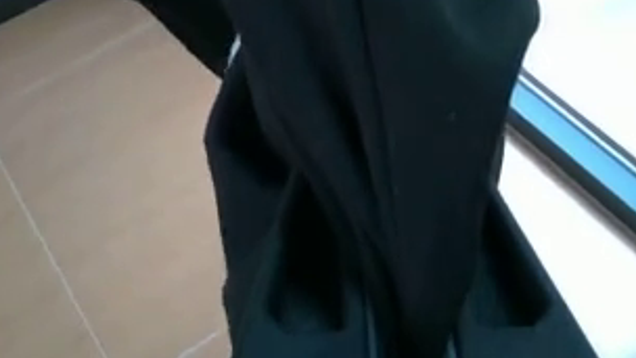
Am I right that the spot at pixel x=151, y=245 is closer to the camera than the spot at pixel x=82, y=86, or not? Yes or no? Yes.
Let me know the depth of the spot at pixel x=9, y=346. I need it in centimetres. Estimated at 128 centimetres.
Assess if the spot at pixel x=632, y=170 is at a larger distance from the camera than the spot at pixel x=189, y=72. Yes or no? No.
Work out how far the spot at pixel x=103, y=130 is from the spot at pixel x=9, y=346. I need it in centimetres. They're about 51 centimetres apart.
Please give distance of the spot at pixel x=151, y=245 from the spot at pixel x=44, y=206. I need it in centimetres. Somewhere around 26 centimetres.
Give the depth of the spot at pixel x=44, y=206 relative to the camera. I need it in centimetres. About 144 centimetres.
distance from the spot at pixel x=82, y=86 to the spot at pixel x=189, y=72, in centimetres? ~26 centimetres
